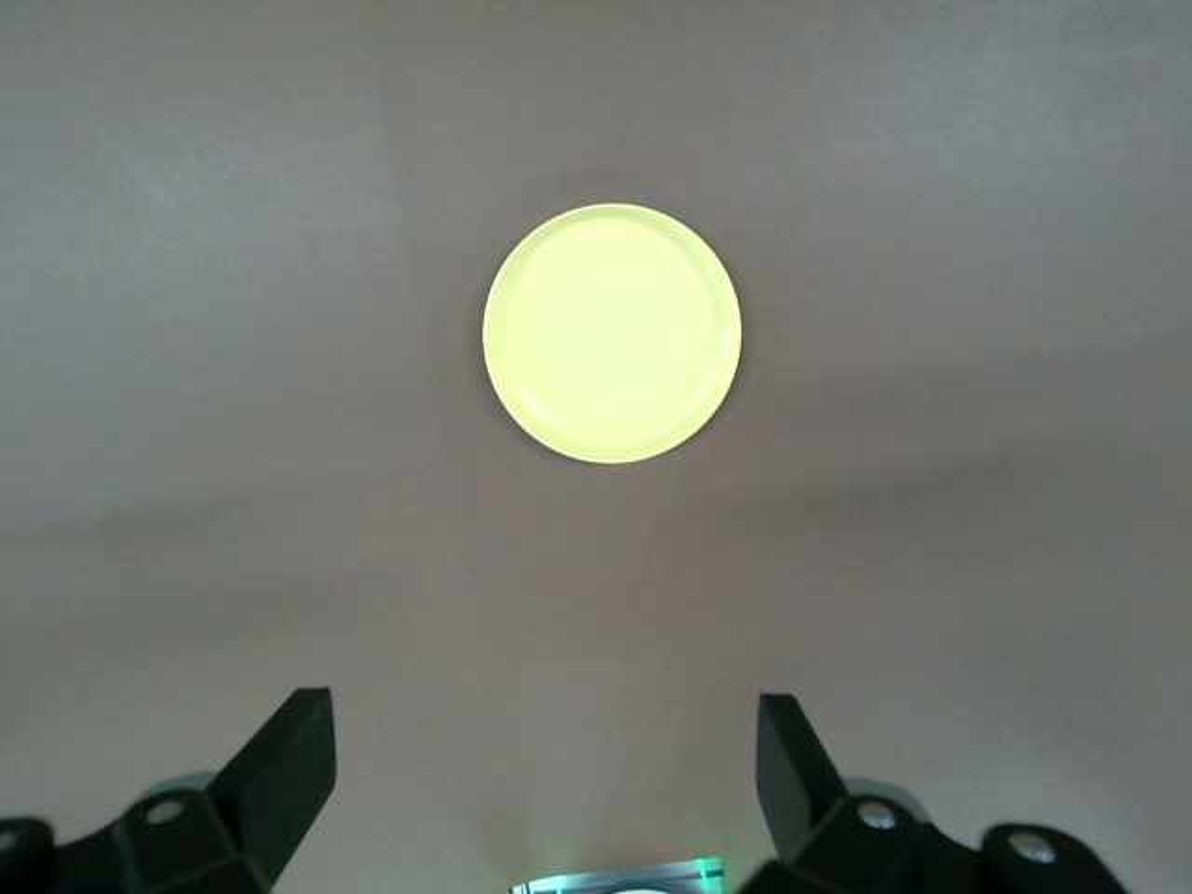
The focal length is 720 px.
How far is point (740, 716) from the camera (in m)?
0.61
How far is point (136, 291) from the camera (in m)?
0.51
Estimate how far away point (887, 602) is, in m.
0.59
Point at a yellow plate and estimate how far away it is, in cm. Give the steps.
Pixel: (609, 315)
Edges: (483, 334), (740, 334)
Span in pixels = 740 - 483 = 257 px
Real span ≈ 18.5 cm
Distance = focal length * real span / span in pixels = 720 * 18.5 / 257 = 51.8 cm
